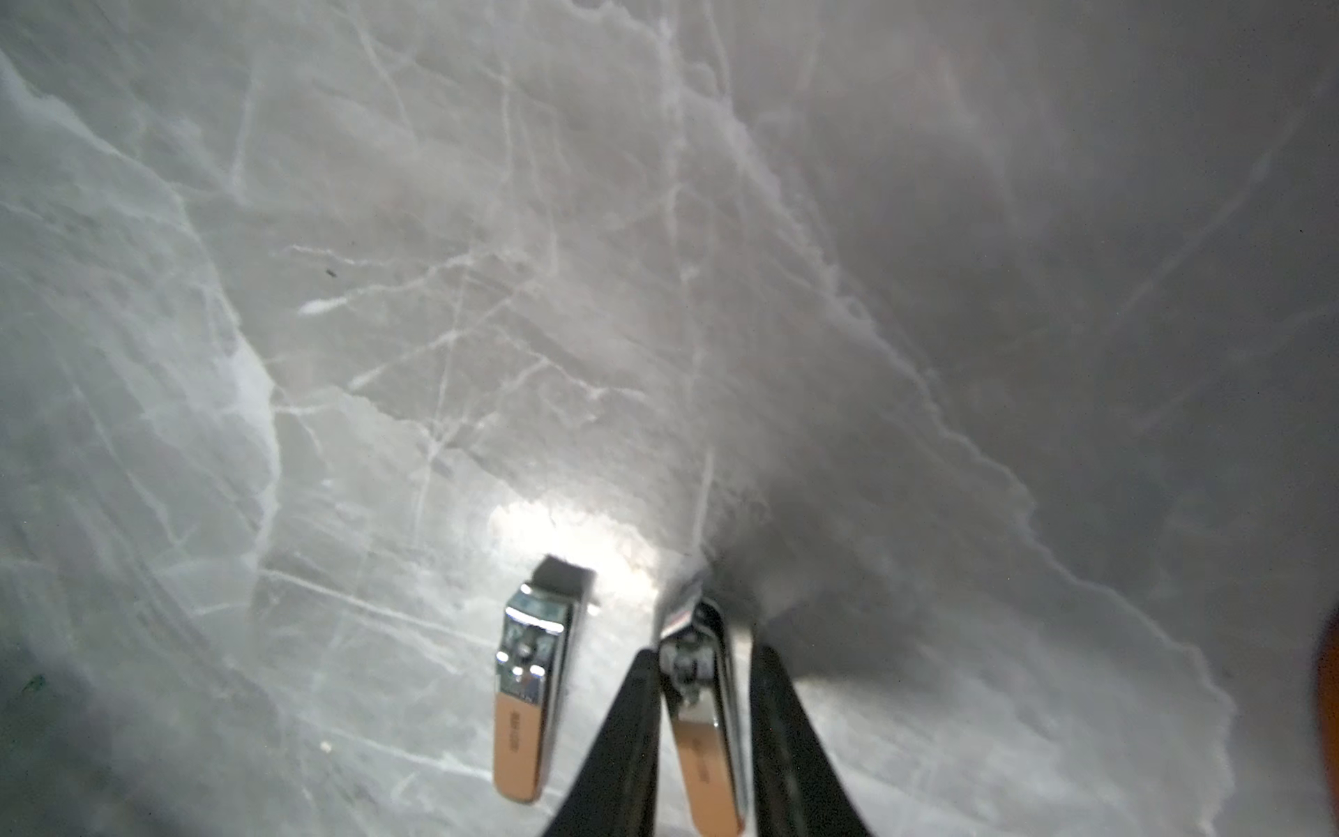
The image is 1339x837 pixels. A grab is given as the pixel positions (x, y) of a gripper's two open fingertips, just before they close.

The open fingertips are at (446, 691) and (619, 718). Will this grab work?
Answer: Yes

